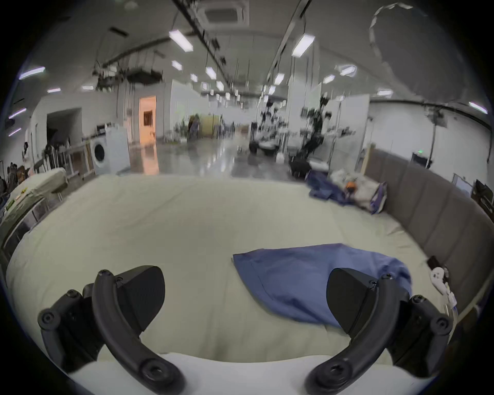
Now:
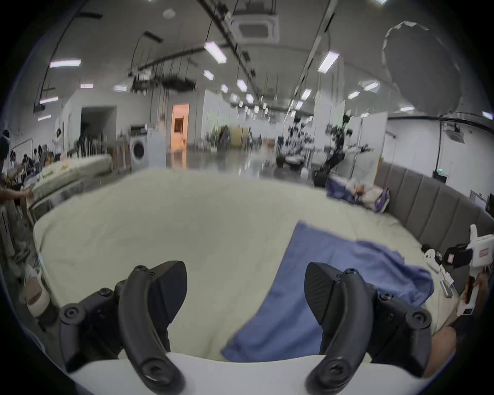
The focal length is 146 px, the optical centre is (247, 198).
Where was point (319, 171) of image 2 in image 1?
[296, 156]
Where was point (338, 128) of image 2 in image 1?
[316, 111]
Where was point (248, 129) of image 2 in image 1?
[219, 116]
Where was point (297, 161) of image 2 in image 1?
[272, 146]
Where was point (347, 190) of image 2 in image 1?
[335, 186]
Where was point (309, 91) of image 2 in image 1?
[282, 75]
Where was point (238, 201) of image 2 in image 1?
[182, 230]
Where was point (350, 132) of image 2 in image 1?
[329, 114]
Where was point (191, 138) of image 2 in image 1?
[160, 131]
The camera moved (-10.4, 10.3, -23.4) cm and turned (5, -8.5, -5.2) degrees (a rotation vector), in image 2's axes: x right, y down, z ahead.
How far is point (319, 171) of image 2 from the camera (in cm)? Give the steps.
Same point in image 1: (296, 156)
Lens distortion: too large to triangulate
Depth by eye ~ 251.7 cm
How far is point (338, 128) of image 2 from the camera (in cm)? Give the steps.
Same point in image 1: (316, 111)
Lens distortion: too large to triangulate
Depth by eye ~ 211.7 cm
